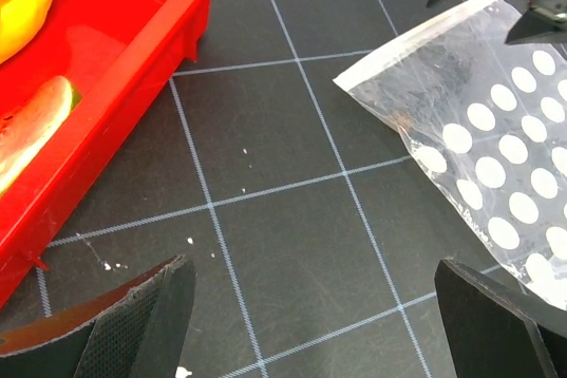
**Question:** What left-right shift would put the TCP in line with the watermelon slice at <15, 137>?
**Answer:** Left by 0.164 m

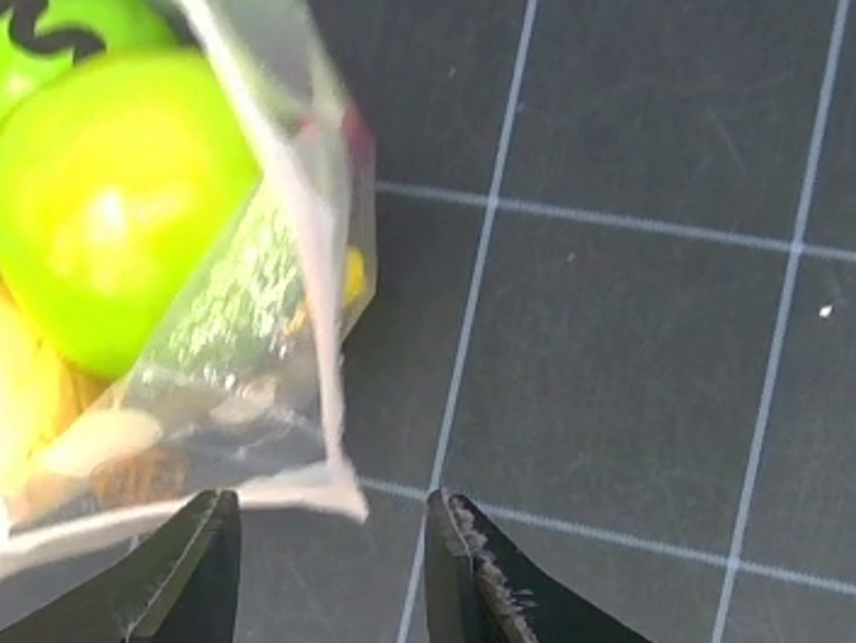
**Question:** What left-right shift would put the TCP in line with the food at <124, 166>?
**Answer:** Left by 0.046 m

